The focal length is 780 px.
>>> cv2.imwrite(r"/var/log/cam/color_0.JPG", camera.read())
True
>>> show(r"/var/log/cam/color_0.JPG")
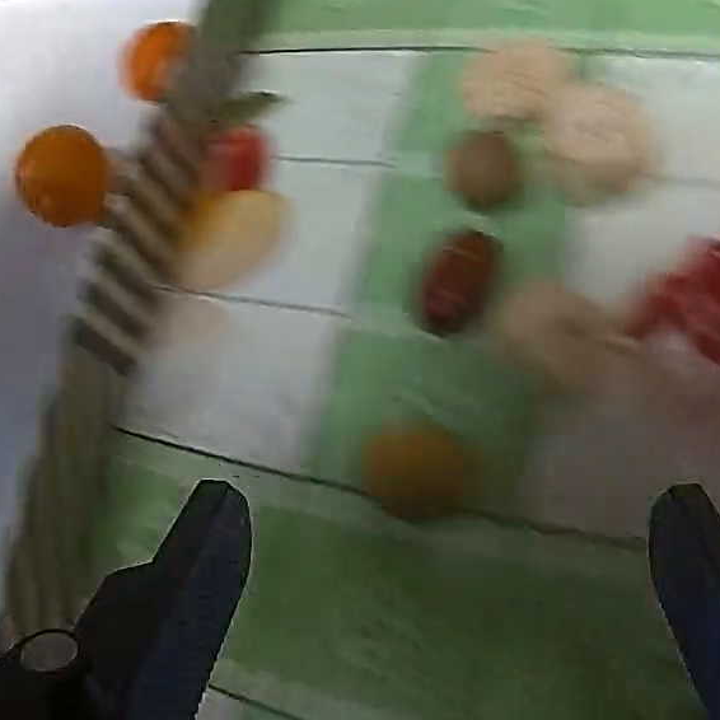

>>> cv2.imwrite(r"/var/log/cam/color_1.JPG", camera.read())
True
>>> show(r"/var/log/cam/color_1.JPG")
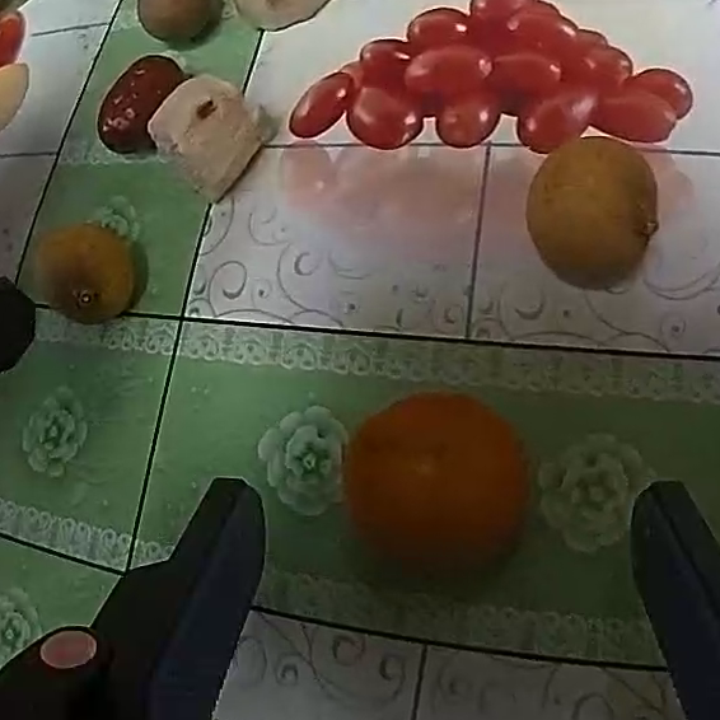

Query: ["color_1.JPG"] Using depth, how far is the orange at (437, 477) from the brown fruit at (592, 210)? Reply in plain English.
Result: The orange at (437, 477) and the brown fruit at (592, 210) sit about 5.5 cm from each other.
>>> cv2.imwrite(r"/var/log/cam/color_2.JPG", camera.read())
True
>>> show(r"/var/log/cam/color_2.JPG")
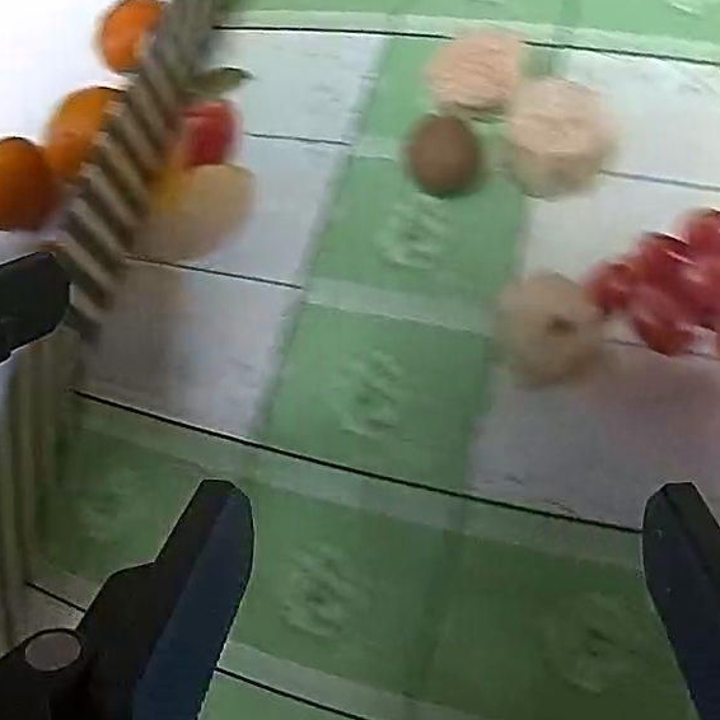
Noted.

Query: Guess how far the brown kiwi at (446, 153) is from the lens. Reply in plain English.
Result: In this image, the depth of the brown kiwi at (446, 153) is roughly 20.9 cm.
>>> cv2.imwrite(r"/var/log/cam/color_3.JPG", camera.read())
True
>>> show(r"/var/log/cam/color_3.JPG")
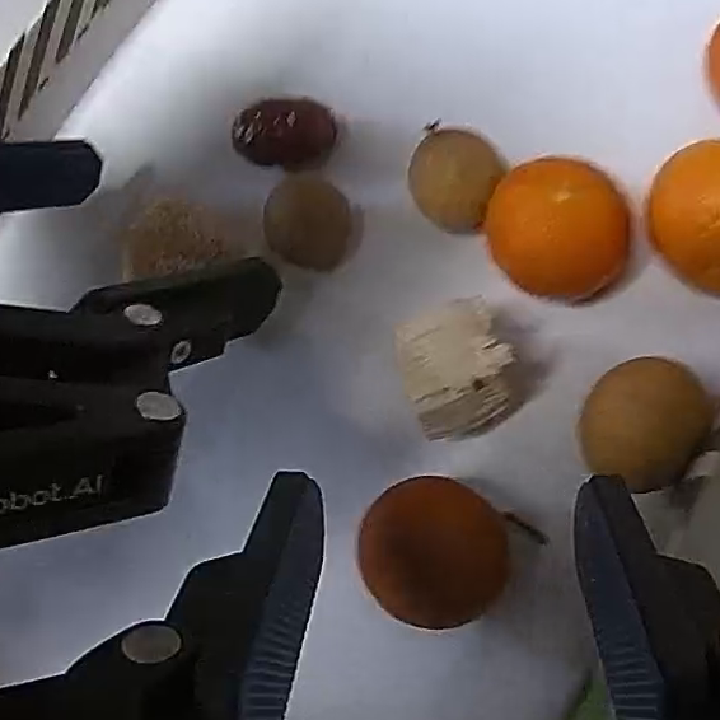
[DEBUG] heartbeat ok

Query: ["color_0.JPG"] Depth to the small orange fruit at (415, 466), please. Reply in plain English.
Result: The distance between the lens and the small orange fruit at (415, 466) is 17.2 cm.
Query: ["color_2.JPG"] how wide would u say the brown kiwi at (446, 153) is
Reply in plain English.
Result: The width across the brown kiwi at (446, 153) works out to 2.2 cm.
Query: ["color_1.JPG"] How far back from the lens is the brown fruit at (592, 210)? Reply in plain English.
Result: The image puts the brown fruit at (592, 210) at a depth of 14.0 cm.
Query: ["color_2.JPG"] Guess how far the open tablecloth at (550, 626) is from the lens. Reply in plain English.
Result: The estimated depth of the open tablecloth at (550, 626) from the camera is 17.0 cm.
